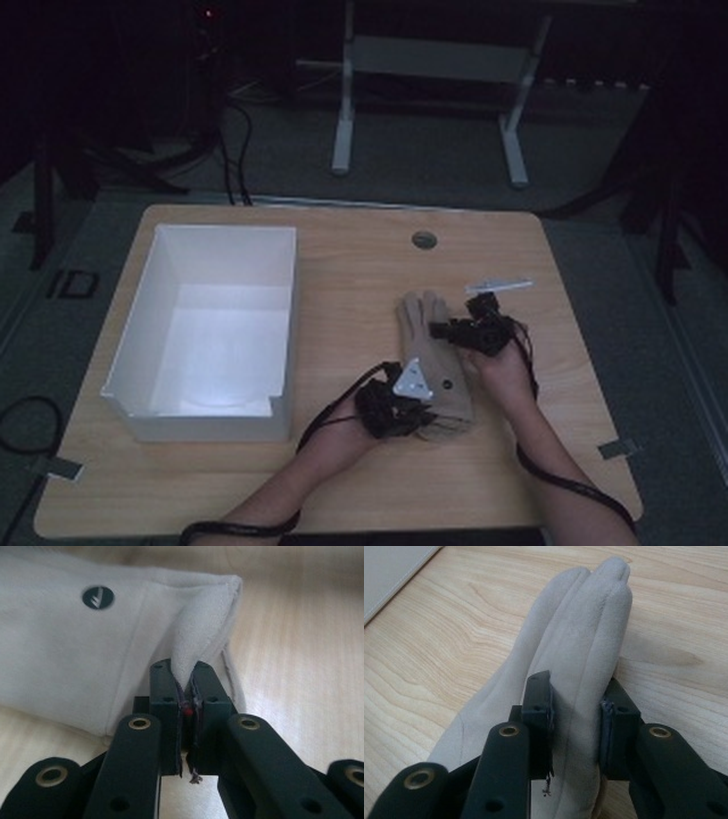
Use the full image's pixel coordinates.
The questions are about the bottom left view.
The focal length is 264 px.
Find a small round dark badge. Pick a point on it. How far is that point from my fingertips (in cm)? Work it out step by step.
Where the fingertips would meet: at (176, 690), depth ≈ 11.4 cm
Small round dark badge: at (97, 596), depth ≈ 16.1 cm
Forward = object depth − fingertip depth = 16.1 − 11.4 = 4.7 cm
Right of the fingertips ≈ -4.4 cm
Down from the fingertips ≈ -5.5 cm
Distance = √(forward² + right² + down²) = √(4.7² + (-4.4)² + (-5.5)²) = 8.5 cm
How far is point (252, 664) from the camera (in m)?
0.15
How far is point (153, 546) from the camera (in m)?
0.20
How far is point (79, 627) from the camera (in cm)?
14.8
